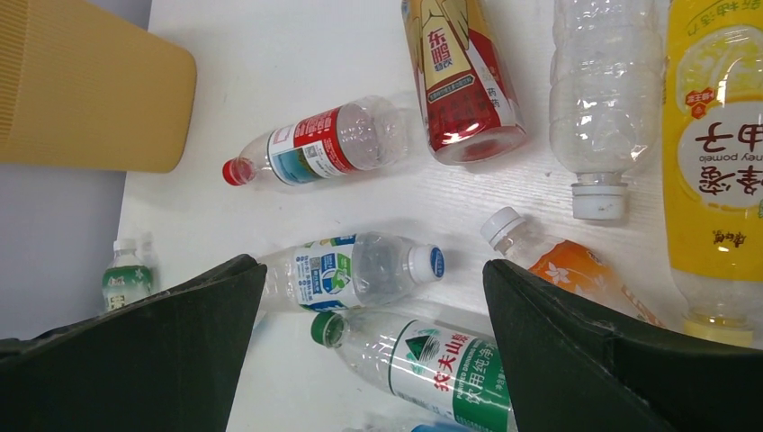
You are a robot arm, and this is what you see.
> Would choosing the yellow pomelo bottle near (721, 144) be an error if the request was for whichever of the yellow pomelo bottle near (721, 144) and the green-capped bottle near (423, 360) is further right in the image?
No.
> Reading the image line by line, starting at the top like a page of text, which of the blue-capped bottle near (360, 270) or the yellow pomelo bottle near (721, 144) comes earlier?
The yellow pomelo bottle.
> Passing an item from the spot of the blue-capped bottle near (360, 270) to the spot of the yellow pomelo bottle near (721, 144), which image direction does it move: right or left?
Right.
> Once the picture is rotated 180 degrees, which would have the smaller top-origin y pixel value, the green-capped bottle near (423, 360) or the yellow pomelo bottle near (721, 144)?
The green-capped bottle.
